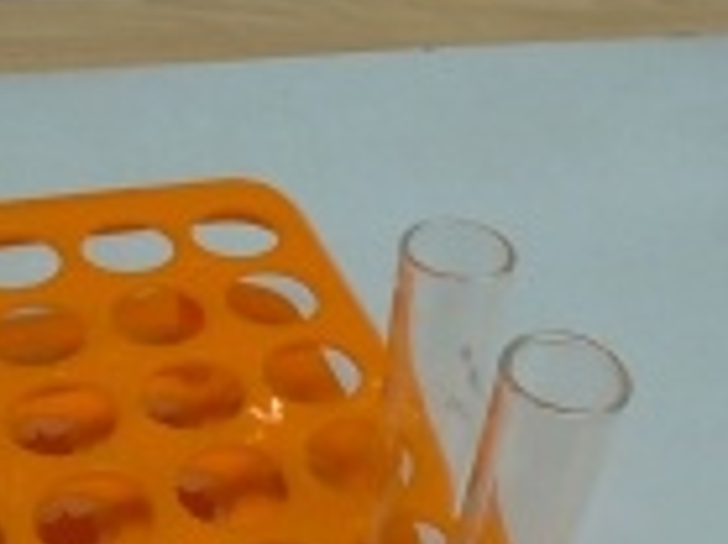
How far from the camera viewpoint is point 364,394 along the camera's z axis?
207mm

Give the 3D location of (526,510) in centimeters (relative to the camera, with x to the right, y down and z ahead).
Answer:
(2.0, 2.9, 13.4)

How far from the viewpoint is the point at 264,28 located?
1.547 feet

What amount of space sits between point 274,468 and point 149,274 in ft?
0.183

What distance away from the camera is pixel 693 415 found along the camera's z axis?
0.287 meters

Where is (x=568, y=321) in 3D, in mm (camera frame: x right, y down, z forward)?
(57, 14, 311)

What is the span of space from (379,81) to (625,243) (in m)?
0.113

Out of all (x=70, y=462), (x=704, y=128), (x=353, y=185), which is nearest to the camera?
(x=70, y=462)

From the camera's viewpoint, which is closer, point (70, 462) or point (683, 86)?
point (70, 462)

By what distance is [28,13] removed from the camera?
0.452 metres

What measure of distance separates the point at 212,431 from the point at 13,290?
0.170 feet

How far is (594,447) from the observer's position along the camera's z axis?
5.00 inches

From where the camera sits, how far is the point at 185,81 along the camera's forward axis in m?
0.388

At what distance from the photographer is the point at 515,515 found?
0.134 m

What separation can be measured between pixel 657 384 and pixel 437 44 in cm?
22.9

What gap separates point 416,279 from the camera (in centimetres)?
14.8

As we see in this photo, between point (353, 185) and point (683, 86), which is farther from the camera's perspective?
point (683, 86)

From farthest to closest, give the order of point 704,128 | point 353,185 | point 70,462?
1. point 704,128
2. point 353,185
3. point 70,462

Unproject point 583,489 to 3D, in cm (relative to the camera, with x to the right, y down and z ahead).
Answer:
(2.6, 2.6, 13.3)

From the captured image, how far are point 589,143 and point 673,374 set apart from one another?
0.118m

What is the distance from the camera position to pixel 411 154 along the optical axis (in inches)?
14.58

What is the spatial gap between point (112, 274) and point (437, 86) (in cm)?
21.0
